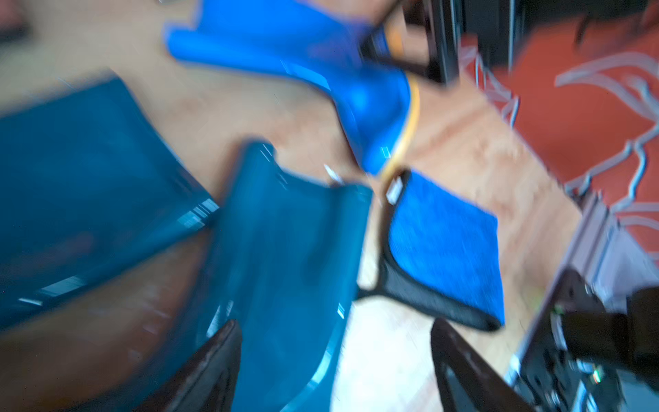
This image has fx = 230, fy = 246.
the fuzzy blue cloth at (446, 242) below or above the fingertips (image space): Above.
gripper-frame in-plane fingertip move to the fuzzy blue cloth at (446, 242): Right 14 cm, down 8 cm.
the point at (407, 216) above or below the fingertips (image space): Above.
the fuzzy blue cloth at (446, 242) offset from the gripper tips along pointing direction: 16 cm.
